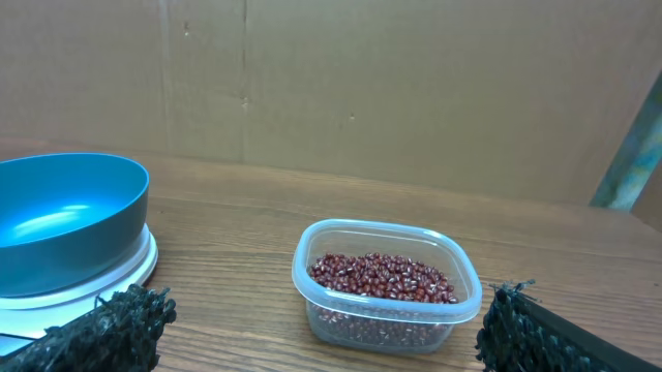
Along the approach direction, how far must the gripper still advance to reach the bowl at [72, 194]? roughly 0.247 metres
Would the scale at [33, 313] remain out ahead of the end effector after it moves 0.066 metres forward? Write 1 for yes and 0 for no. 1
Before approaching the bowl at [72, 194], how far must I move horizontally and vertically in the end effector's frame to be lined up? 0.276 metres to the left; 0.088 metres down
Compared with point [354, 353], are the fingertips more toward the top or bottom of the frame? top
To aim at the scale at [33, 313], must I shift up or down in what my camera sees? down
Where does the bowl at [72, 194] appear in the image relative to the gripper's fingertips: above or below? above
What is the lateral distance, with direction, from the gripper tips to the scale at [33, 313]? 0.233 metres to the left
